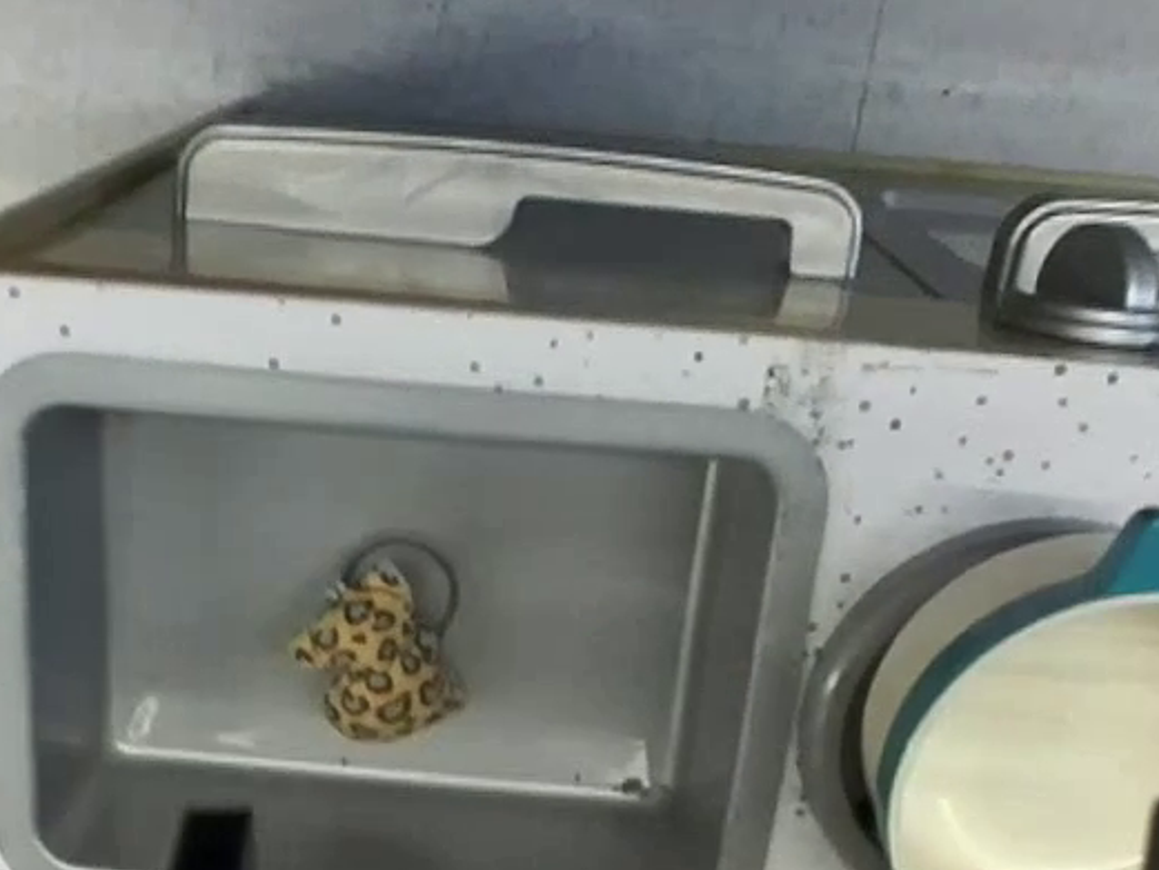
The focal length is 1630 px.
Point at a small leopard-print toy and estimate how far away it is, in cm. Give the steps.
Position in the image: (368, 641)
Opposite edges: (335, 592), (411, 733)
Size in the image = sqrt((411 - 335)^2 + (733 - 592)^2) = 160 px
True size ≈ 6.0 cm
Depth = focal length * true size / size in the image = 1630 * 6.0 / 160 = 61.1 cm
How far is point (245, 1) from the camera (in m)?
1.013
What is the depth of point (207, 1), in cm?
101.3
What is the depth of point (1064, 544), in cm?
49.4
